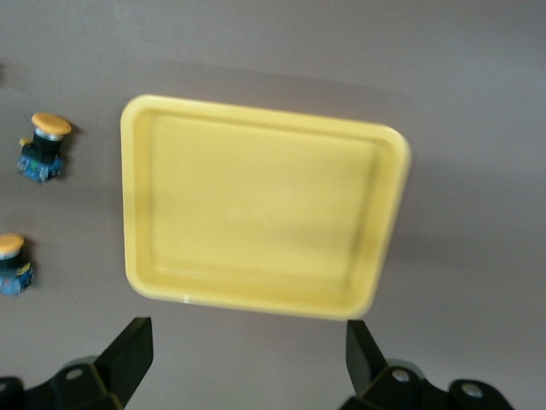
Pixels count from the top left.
What's the actual width across the yellow tray? 332 mm
Give the 3D distance separating the yellow tray at 258,209 and the yellow button at 52,124. 262 mm
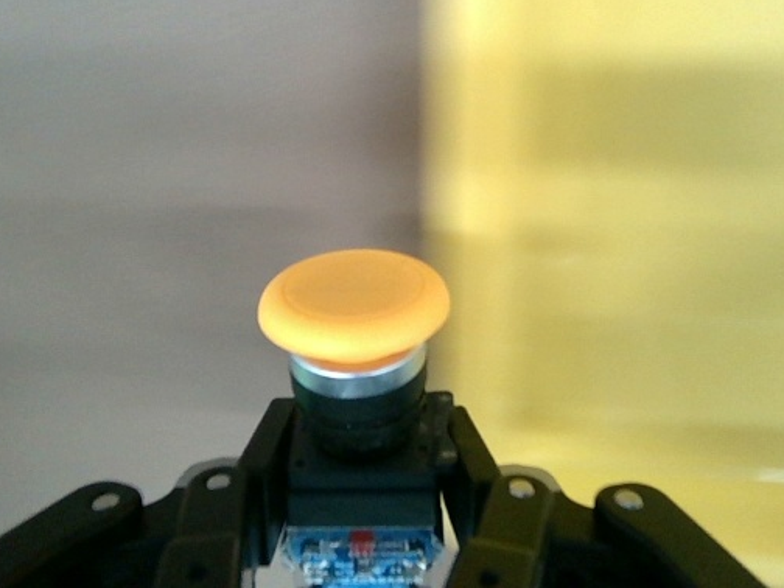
What's the actual width across the yellow button? 38 mm
